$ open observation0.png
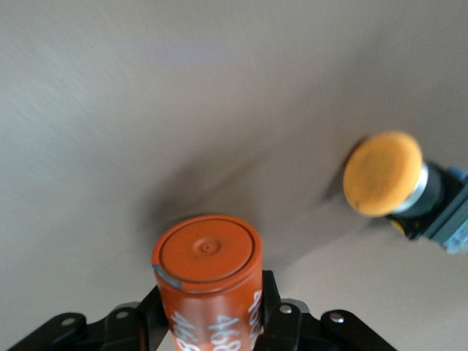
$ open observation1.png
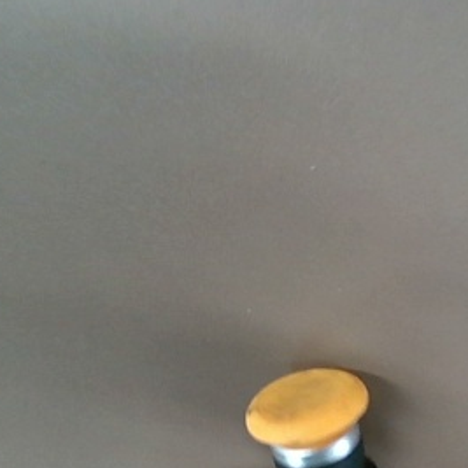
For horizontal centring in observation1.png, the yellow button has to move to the left.
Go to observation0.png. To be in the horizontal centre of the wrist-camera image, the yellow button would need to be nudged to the left.
